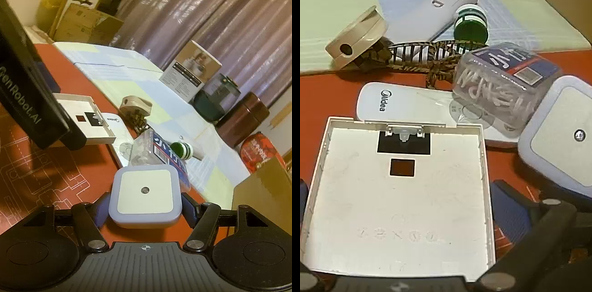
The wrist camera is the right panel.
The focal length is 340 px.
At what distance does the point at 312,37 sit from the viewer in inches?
10.33

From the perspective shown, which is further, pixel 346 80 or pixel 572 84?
pixel 346 80

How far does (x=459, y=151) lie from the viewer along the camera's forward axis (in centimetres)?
17.6

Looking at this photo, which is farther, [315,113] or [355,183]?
[315,113]

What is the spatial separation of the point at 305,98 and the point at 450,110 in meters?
0.102

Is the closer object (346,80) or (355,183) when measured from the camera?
(355,183)

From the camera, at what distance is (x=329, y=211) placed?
148 mm

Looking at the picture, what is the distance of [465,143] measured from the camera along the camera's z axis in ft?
0.587

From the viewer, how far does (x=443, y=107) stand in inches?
8.89

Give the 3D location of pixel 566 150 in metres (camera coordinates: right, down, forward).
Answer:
(0.074, 0.004, 0.201)

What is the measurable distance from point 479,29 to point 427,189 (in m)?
0.174

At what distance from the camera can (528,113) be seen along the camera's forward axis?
0.210 metres

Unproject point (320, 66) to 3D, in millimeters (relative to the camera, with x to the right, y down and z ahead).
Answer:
(-96, -60, 243)

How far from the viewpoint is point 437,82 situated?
260 millimetres

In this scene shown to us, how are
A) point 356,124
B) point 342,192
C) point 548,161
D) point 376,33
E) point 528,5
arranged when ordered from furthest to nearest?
point 528,5 → point 376,33 → point 548,161 → point 356,124 → point 342,192

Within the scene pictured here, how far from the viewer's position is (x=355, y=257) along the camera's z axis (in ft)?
0.449

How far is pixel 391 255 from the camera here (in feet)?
0.457

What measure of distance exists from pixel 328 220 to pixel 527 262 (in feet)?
0.334

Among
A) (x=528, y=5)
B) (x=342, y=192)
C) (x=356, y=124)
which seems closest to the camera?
(x=342, y=192)

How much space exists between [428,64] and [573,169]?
13.8cm

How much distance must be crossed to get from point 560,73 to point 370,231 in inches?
6.91

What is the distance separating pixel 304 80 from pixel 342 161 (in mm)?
102

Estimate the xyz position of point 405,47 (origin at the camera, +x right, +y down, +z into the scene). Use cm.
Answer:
(-3.2, -7.8, 26.2)
